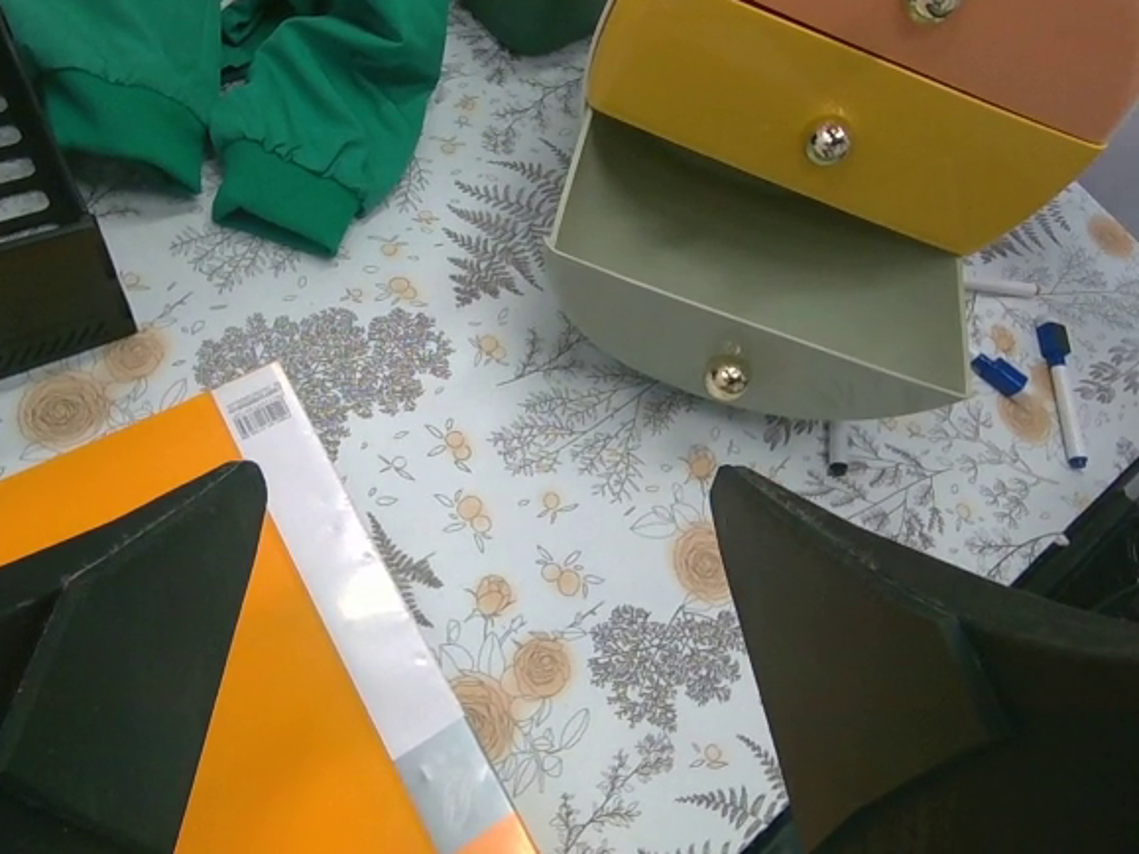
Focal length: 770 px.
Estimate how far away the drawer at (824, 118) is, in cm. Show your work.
Physical span ≈ 22.3 cm
Edge pixels: (604, 25), (1035, 208)
Apparent span = √((1035 - 604)² + (208 - 25)²) = 468 px
Distance = focal length × physical span / apparent span = 770 × 22.3 / 468 = 36.7 cm
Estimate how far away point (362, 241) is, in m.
0.438
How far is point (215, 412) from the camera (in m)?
0.364
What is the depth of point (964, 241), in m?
0.389
